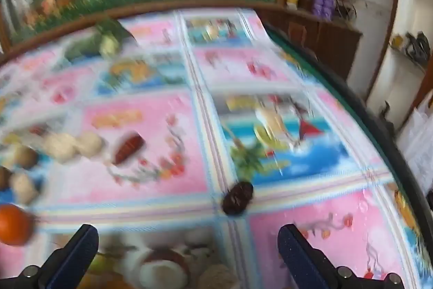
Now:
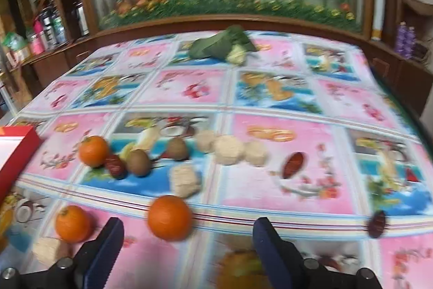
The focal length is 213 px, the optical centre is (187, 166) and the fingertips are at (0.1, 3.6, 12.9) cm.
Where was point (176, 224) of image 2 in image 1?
[12, 230]
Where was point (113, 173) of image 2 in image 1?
out of view
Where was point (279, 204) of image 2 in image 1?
[110, 194]
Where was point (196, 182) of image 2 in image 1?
[32, 188]
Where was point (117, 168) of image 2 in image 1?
out of view
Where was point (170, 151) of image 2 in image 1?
[20, 162]
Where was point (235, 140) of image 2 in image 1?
[68, 137]
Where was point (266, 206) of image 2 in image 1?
[95, 200]
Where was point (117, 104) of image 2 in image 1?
[0, 124]
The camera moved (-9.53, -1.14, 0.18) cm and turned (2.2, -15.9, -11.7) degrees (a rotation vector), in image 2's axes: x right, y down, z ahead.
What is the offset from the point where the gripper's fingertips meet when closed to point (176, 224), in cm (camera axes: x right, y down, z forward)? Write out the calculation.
Same point in image 1: (12, 230)
Lens distortion: too large to triangulate
Depth ≈ 13.8 cm
Right of the camera = (x − centre x) × depth / focal length = (176 − 187) × 13.8 / 213 = -0.7 cm
Down from the camera = (y − centre y) × depth / focal length = (224 − 166) × 13.8 / 213 = 3.8 cm
From the fingertips = (right, down, depth) − fingertips = (-0.7, 3.8, 13.8) − (0.1, 3.6, 12.9) = (-0.8, 0.2, 0.9) cm
If I closed now, would that point be between the fingertips? maybe
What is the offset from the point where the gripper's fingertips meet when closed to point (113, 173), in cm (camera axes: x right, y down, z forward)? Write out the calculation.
Same point in image 1: out of view, so can't triangulate
Depth ≈ 19.7 cm
Right of the camera ≈ -7.2 cm
Down from the camera ≈ 0.7 cm
From the fingertips = (right, down, depth) − fingertips = (-7.2, 0.7, 19.7) − (0.1, 3.6, 12.9) = (-7.3, -2.9, 6.8) cm
If I closed now, would that point be between the fingertips? no
